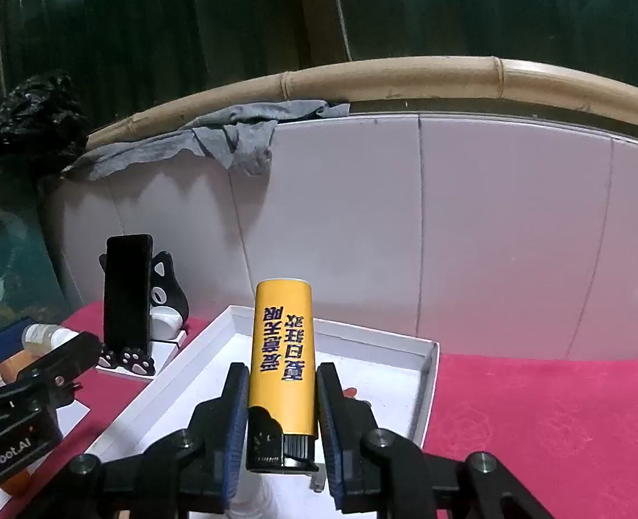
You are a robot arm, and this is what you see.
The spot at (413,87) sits 29 centimetres from the camera.
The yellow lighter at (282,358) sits 12 centimetres from the camera.
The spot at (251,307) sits 40 centimetres from the camera.
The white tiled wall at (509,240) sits 30 centimetres from the camera.
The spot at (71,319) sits 47 centimetres from the camera.
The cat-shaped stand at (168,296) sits 40 centimetres from the camera.
